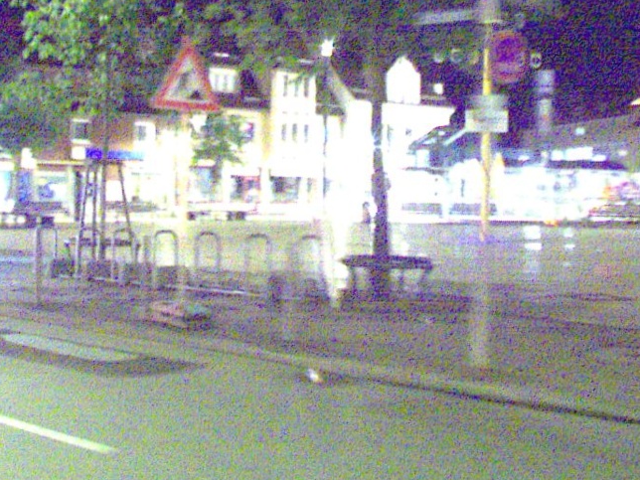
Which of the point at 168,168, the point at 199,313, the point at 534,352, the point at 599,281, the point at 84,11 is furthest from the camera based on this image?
the point at 168,168

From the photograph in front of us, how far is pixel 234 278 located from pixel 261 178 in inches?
2171

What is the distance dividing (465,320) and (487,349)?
1625mm

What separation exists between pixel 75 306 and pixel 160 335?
2496 mm

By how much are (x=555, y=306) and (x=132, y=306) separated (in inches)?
197

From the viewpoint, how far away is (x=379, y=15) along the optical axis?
12.1 metres

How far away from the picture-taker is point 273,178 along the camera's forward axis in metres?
69.0

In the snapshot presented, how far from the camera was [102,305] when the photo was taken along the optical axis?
459 inches

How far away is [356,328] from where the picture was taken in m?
10.3

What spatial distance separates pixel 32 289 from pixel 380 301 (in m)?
4.85

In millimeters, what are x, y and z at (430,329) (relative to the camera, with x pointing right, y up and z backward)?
(1061, -854, -10246)

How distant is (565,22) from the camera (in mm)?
8100

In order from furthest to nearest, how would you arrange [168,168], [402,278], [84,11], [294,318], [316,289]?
[168,168] > [84,11] > [316,289] > [402,278] > [294,318]

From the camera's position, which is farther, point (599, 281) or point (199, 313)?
point (599, 281)

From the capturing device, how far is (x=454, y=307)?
12.1m

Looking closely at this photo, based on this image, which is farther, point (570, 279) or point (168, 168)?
point (168, 168)

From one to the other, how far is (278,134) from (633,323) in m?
50.2

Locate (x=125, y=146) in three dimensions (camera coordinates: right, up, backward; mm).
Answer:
(-10815, 5012, -54224)

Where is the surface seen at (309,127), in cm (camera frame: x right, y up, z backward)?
(-79, 680, -6227)

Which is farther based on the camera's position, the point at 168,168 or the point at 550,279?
the point at 168,168

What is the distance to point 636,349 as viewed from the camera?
9563mm

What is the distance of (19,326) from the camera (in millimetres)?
10497

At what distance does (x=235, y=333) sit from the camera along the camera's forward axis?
32.0ft
